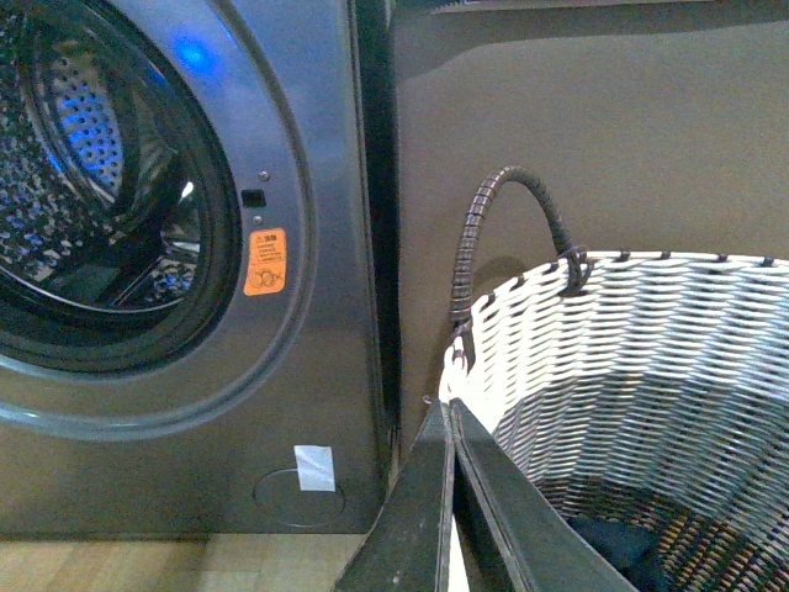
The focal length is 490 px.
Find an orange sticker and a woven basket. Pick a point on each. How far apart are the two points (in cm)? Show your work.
Orange sticker: at (266, 243), depth ≈ 41.1 cm
Woven basket: at (625, 375), depth ≈ 43.2 cm
Gap across the image ≈ 33.2 cm
Depth gap = 43.2 - 41.1 = 2.1 cm
Straight-line distance = √(gap across the image² + depth gap²) = √(33.2² + 2.1²) = 33.3 cm
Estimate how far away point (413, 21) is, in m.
0.345
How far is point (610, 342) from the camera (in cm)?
41.2
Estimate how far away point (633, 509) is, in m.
0.512
